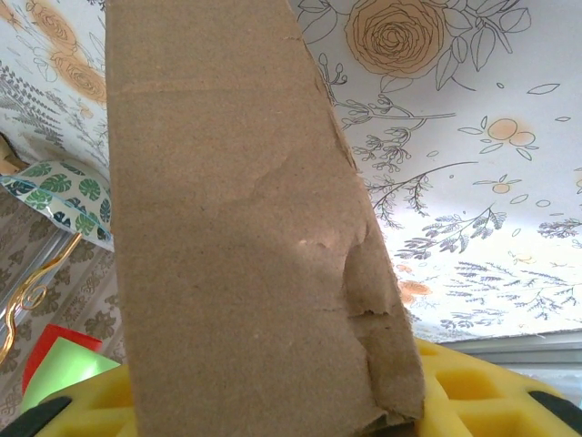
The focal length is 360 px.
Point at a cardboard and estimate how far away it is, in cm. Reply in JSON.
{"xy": [265, 323], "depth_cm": 6.0}
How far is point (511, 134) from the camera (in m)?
0.158
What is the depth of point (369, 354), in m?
0.061
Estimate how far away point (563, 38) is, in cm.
11.9
